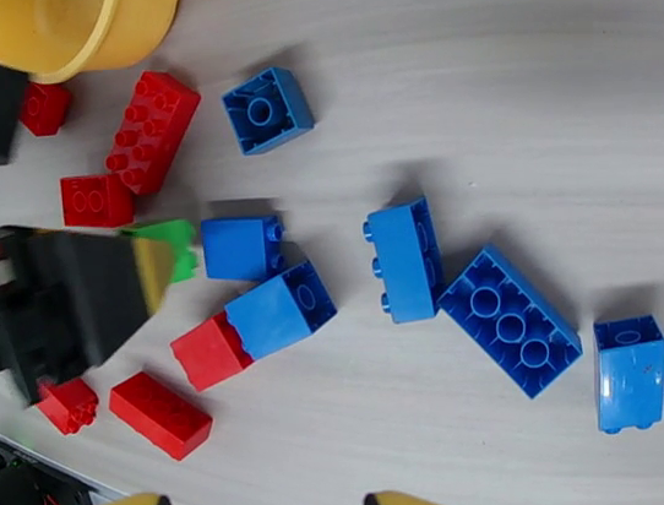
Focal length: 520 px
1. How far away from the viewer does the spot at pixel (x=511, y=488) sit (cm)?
24.2 cm.
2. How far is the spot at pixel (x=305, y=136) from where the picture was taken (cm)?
24.8 cm.
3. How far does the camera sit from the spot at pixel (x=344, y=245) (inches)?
10.0 in.
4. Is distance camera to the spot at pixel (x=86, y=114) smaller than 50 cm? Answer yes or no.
Yes.
